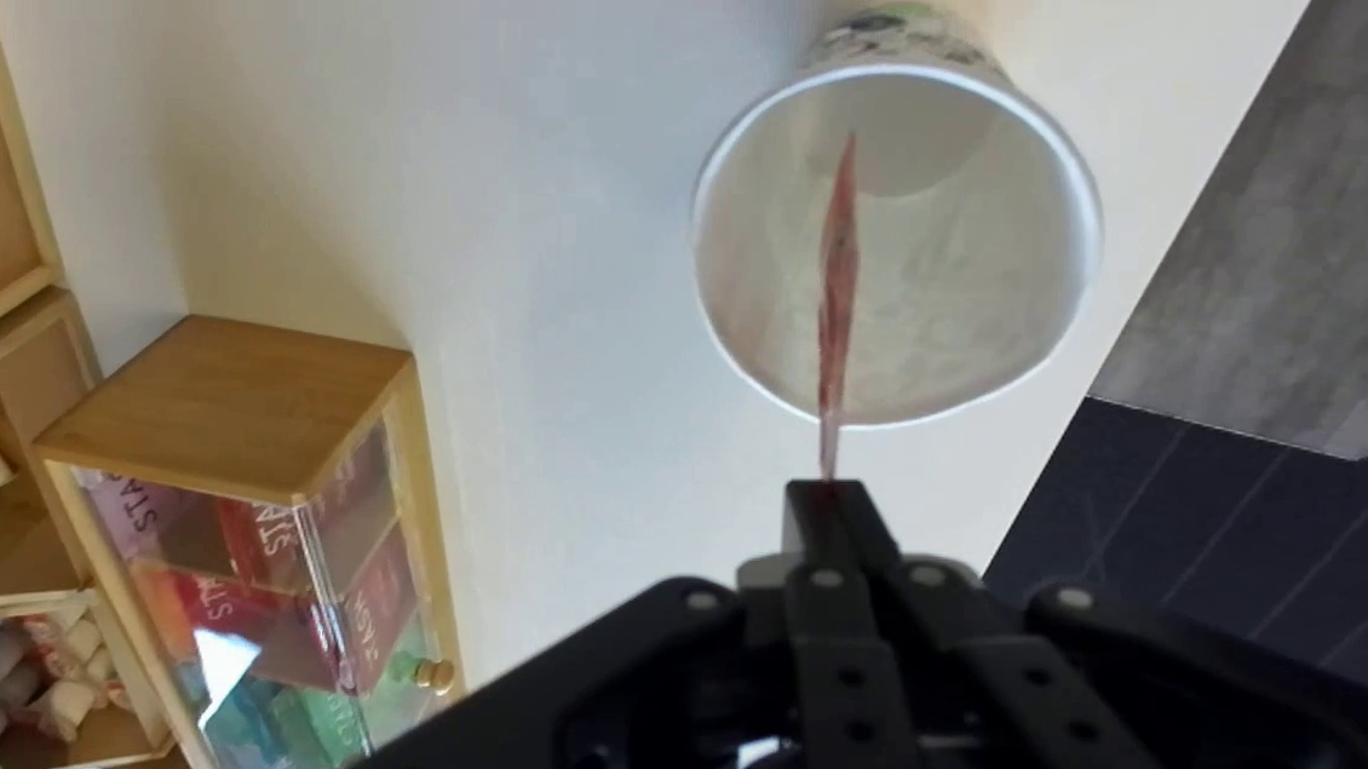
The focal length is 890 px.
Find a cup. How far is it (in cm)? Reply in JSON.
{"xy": [976, 268], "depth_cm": 24.2}
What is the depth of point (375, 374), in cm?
37.4
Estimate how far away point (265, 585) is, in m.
0.347
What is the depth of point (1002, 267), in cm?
23.0
